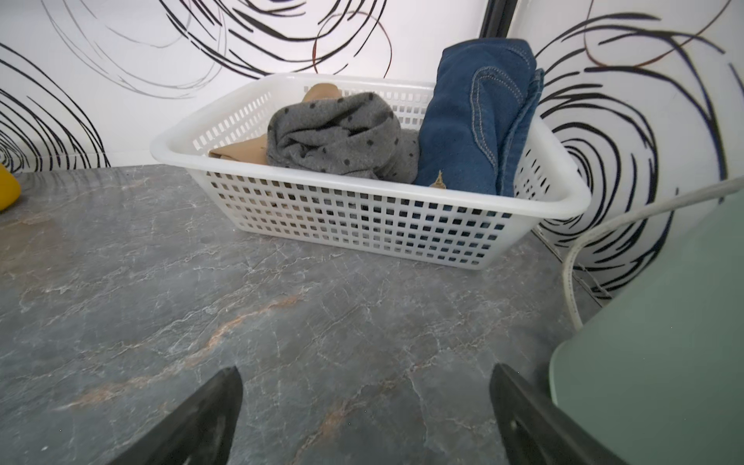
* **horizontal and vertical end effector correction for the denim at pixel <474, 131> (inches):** right: 3.7 / up: 2.3
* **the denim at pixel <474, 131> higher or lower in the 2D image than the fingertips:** higher
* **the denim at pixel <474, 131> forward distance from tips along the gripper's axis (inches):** 7.1
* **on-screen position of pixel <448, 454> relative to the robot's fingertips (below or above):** below
